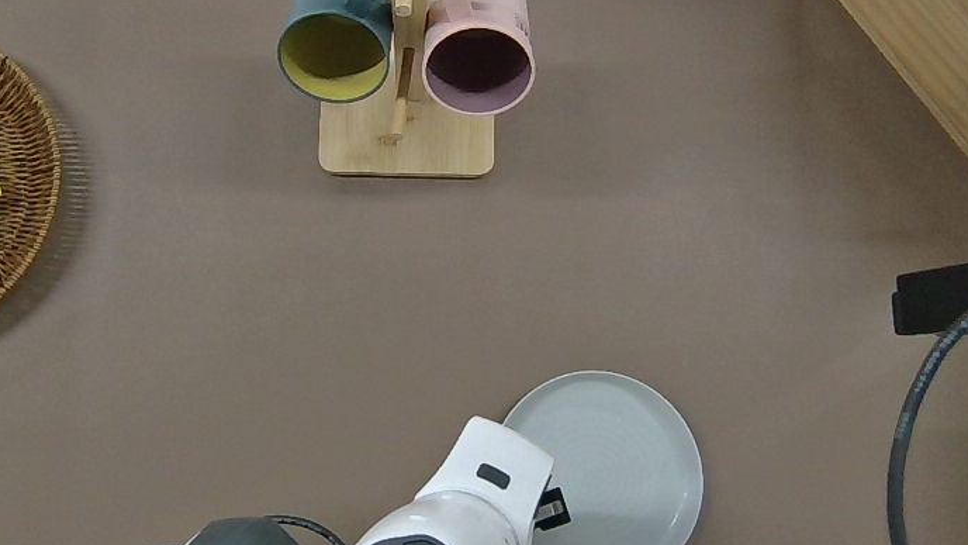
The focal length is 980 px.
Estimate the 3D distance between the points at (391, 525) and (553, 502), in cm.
24.7
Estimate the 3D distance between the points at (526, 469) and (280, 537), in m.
0.161
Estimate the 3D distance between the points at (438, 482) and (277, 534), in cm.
10.9
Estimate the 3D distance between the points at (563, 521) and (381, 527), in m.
0.252
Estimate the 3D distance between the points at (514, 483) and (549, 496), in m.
0.117
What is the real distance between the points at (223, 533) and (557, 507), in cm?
27.1
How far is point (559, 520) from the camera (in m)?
0.729
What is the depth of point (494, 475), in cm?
62.6
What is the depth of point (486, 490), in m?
0.624
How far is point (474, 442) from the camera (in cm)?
63.6
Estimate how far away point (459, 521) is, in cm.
53.2
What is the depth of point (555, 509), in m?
0.729
